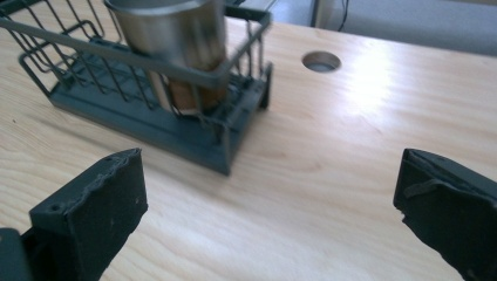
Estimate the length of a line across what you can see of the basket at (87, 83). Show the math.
Real size: about 24.6 cm
Edges: (36, 82), (269, 91)
Size in the image = sqrt((269 - 36)^2 + (91 - 82)^2) = 233 px
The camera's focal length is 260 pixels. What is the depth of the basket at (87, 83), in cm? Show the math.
Depth = focal length * real size / size in the image = 260 * 24.6 / 233 = 27.5 cm
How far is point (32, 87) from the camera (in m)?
0.315
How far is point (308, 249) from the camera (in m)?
0.182
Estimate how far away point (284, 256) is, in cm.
18.0
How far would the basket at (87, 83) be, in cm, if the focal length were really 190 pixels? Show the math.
Depth = focal length * real size / size in the image = 190 * 24.6 / 233 = 20.1 cm
